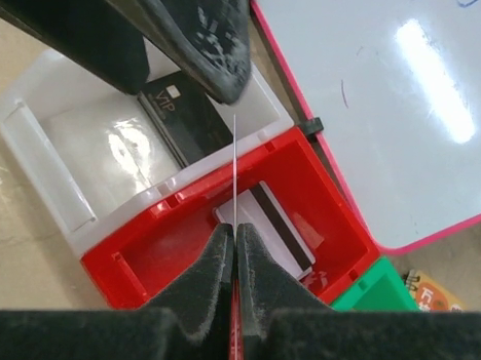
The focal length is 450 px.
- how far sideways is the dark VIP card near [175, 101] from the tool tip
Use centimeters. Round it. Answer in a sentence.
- It comes to 5 cm to the left.
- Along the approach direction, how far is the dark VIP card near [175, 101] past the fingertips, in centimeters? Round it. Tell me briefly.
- About 22 cm.
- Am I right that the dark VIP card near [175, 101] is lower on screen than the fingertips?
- No.
